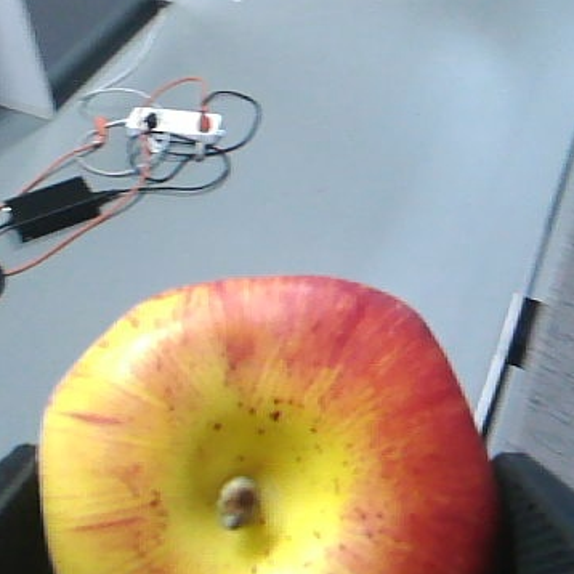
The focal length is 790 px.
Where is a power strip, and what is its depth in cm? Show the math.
Pixel: (145, 117)
Opposite edges: (128, 119), (222, 129)
Size in pixels = √((222 − 128)² + (129 − 119)²) = 95 px
True size ≈ 22.4 cm
Distance = focal length × true size ÷ size in pixels = 790 × 22.4 ÷ 95 = 186.3 cm
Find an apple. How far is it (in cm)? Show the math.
Pixel: (270, 502)
Opposite edges: (43, 509), (494, 488)
Size in pixels = √((494 − 43)² + (509 − 488)²) = 451 px
True size ≈ 6.0 cm
Distance = focal length × true size ÷ size in pixels = 790 × 6.0 ÷ 451 = 10.5 cm
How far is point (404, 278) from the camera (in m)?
1.578
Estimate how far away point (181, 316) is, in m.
0.110
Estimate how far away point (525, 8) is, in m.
2.263
